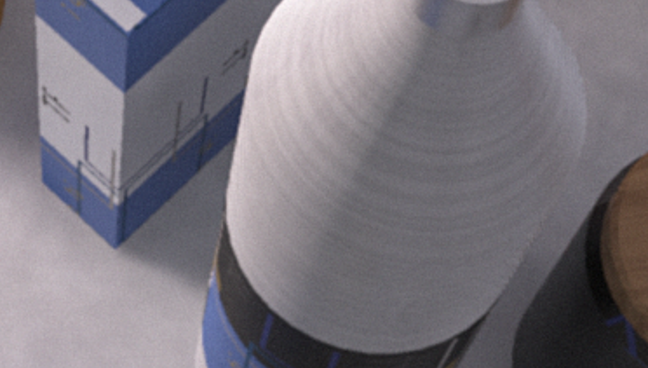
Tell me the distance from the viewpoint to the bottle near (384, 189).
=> 18.5 inches
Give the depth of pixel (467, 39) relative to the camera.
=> 17.2 inches
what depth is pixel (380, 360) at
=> 22.0 inches
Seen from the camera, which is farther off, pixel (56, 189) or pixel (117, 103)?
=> pixel (56, 189)
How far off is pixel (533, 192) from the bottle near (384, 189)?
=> 1.6 inches
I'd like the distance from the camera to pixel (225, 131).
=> 28.6 inches
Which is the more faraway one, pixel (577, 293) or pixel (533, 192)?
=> pixel (577, 293)
